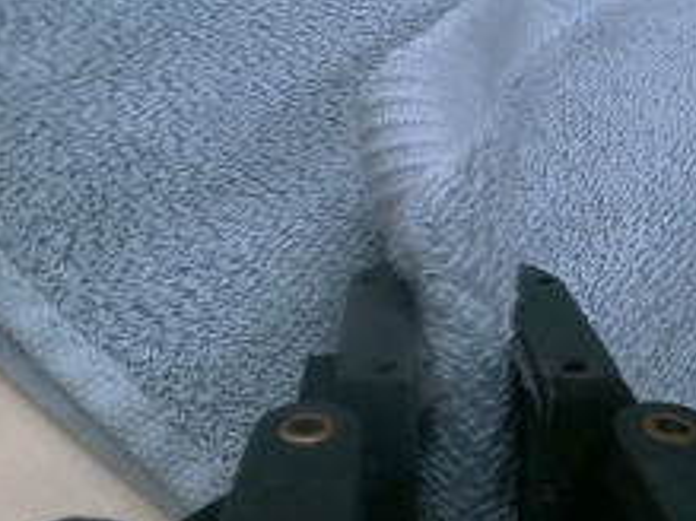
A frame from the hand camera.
Prompt: Need depth of the towel @ <109, 103> from the camera. Measure in cm. A rough figure will do. Tell me briefly.
Response: 12 centimetres.

Prompt: What is the distance between the camera and the surface at <634, 303>, in cm? A rough figure will do. Answer in a sentence.
Response: The depth is 14 centimetres.

Prompt: Measure the straight-line distance from the surface at <87, 189> to the surface at <634, 303>. Measure in cm. A rough figure will do. Tell me briefly.
Response: 10 centimetres or so.

Prompt: Checking: how far is the surface at <87, 189> from my camera right now, in cm? A rough figure will do. Tell me briefly.
Response: Looks like 11 centimetres.

Prompt: Tell me the distance from the camera to the surface at <516, 379>. Measure in cm. A rough figure will do. Answer in a sentence.
Response: Its depth is about 8 centimetres.

